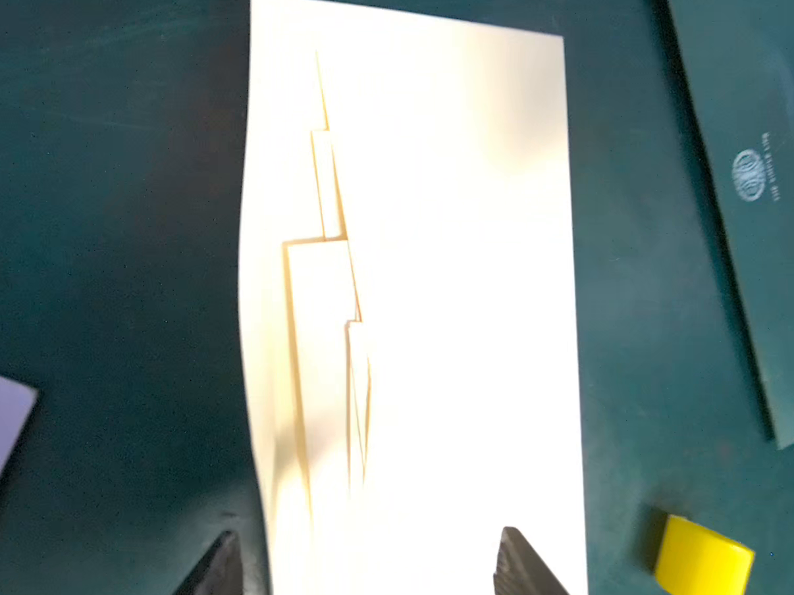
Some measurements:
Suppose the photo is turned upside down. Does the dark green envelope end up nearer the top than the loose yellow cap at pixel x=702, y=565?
no
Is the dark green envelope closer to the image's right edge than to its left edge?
yes
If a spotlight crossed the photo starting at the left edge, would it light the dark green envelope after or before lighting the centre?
after
